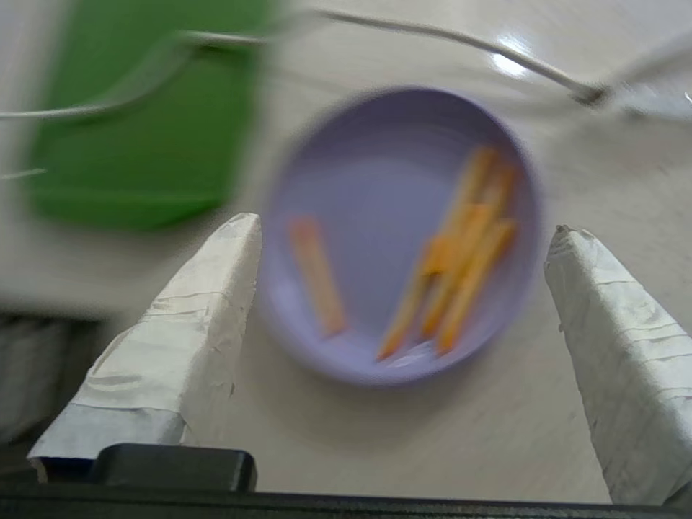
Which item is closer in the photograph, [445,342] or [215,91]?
[445,342]

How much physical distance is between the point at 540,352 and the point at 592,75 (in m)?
0.184

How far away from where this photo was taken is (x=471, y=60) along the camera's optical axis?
0.330m

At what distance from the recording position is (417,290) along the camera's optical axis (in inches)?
12.31

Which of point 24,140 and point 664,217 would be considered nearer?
point 664,217

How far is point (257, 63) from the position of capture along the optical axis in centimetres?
39.8

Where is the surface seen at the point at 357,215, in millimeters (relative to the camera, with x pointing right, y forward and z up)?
(9, 338, 31)

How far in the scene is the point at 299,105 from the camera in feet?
1.235

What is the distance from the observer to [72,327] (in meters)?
0.354

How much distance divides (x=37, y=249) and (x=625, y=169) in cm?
46.5

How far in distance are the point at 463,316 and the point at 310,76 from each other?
227 mm

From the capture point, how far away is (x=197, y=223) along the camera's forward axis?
0.381 meters

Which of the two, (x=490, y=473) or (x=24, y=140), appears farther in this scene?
(x=24, y=140)

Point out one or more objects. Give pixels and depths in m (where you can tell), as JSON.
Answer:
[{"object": "white cable", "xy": [445, 37]}, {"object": "pale countertop", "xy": [690, 216], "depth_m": 0.260}]

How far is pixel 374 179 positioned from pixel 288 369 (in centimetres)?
15.0

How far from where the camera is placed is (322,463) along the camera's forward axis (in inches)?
12.16

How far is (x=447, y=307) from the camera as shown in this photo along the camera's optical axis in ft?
0.990

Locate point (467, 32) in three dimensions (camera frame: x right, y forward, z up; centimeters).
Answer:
(8.9, 33.6, 16.6)
